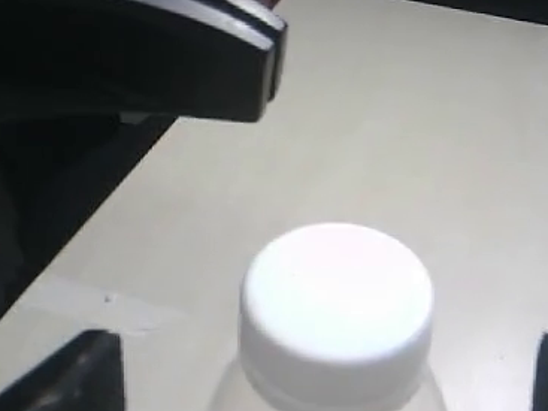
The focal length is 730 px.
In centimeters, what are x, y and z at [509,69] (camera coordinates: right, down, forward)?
(17.4, -10.0, 52.9)

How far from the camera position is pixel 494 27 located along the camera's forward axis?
582mm

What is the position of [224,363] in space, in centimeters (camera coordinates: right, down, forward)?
(-2.1, 7.0, 32.9)

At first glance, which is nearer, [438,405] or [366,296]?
[366,296]

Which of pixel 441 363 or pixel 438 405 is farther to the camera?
pixel 441 363

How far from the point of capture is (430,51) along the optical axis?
21.71 inches

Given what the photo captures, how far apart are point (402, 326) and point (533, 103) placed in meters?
0.40

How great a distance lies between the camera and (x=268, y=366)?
0.14 meters

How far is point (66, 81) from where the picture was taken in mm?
168

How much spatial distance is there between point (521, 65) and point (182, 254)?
1.001ft

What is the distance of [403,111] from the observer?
0.49m

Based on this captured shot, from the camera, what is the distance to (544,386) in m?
0.11

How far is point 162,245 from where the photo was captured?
15.32 inches

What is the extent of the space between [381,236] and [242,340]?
0.04 m

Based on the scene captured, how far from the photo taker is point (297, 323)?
0.14m

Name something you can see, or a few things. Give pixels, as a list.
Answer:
- clear bottle (332, 354)

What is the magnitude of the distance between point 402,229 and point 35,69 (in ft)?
0.86

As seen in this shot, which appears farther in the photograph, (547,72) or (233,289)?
(547,72)
